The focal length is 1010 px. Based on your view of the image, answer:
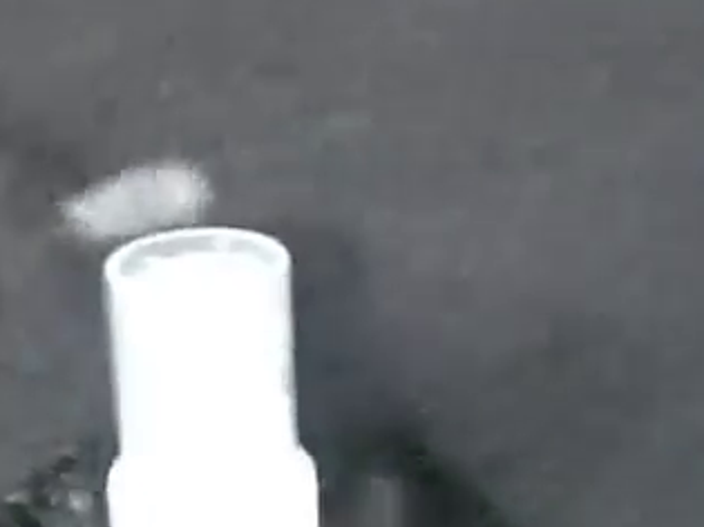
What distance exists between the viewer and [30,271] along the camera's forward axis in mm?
106

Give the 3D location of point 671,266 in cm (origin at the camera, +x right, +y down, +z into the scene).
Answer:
(3.4, 0.1, 11.6)

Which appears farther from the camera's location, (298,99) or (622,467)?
(622,467)

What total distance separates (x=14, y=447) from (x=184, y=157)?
1.57 inches

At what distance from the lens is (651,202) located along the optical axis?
113 mm

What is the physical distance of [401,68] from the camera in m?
0.104

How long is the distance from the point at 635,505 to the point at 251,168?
0.063 metres

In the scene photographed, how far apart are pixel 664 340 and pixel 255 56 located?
5.6 centimetres

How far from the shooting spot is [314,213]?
10.8 centimetres

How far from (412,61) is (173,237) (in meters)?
0.030

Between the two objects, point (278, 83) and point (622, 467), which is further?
point (622, 467)

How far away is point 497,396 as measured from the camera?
0.390 ft

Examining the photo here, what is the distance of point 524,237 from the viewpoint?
11.2 centimetres

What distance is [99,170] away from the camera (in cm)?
10.3

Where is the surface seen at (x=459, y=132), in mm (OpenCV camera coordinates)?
(11, -13, 107)

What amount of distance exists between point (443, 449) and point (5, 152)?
6.0 centimetres

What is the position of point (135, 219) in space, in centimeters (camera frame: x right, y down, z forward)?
(-2.3, -0.5, 10.5)

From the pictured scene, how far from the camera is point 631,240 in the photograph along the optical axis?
0.114m

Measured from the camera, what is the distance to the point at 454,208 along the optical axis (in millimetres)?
110
